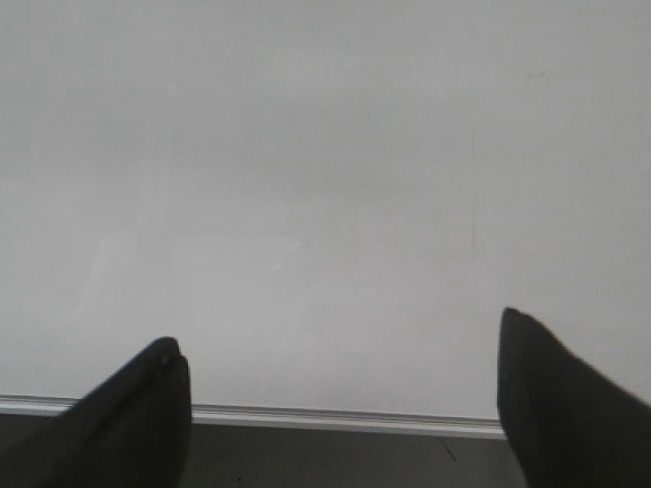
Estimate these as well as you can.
Query: Tell me if the tool tip is pointed at the whiteboard at pixel x=298, y=168 with no more than 1 centimeter of miss.
(a) No
(b) Yes
Result: a
Query: how much further does the gripper need to advance to be level with the whiteboard at pixel x=298, y=168
(a) 11.3 centimeters
(b) 41.7 centimeters
(c) 21.7 centimeters
Result: c
